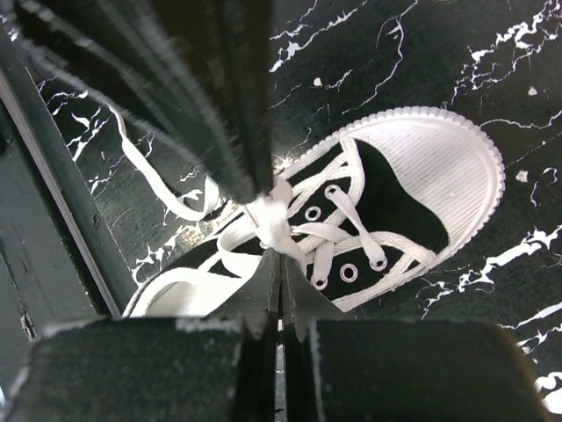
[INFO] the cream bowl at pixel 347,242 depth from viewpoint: Not in the image.
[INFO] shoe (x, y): 421,176
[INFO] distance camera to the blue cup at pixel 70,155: Not in frame.
